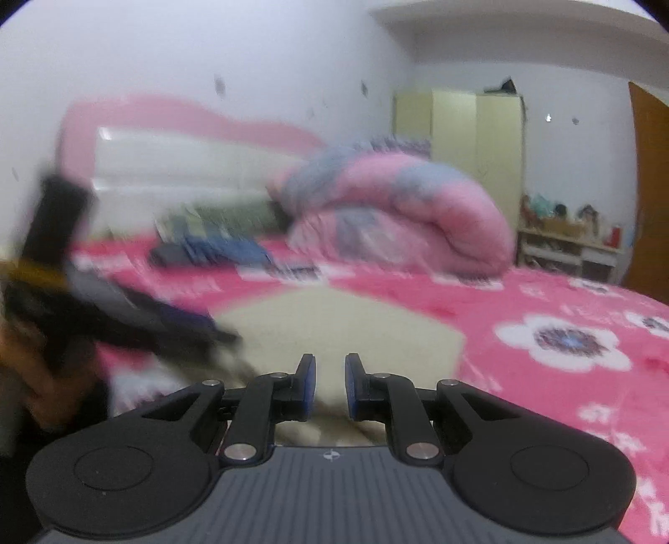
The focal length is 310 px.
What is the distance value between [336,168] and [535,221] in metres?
1.679

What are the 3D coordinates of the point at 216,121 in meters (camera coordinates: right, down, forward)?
(-0.475, -0.690, 1.109)

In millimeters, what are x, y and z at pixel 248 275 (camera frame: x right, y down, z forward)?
(-174, -26, 651)

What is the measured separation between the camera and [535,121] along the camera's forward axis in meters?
1.887

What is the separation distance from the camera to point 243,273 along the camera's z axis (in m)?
0.654

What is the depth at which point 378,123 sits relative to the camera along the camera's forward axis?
210.2 cm

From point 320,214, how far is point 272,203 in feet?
0.883

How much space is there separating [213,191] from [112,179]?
42.5cm

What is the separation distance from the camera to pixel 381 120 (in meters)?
2.130

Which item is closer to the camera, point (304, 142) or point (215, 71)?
point (215, 71)

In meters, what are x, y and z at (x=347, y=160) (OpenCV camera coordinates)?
(0.053, -0.418, 0.976)

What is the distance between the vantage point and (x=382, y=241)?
858mm

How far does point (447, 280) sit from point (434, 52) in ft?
9.118

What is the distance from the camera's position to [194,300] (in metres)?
0.454

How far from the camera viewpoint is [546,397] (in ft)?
0.790

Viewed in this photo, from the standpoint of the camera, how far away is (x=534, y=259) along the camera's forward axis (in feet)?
6.021

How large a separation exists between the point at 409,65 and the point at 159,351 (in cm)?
313.6

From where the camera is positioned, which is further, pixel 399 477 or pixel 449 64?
pixel 449 64

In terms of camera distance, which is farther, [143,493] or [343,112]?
[343,112]

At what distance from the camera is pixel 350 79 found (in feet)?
5.826

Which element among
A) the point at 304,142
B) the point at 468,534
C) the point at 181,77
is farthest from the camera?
the point at 304,142

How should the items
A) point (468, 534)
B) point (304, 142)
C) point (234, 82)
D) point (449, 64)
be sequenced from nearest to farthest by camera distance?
point (468, 534) → point (234, 82) → point (304, 142) → point (449, 64)

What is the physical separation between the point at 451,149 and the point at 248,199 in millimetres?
1570
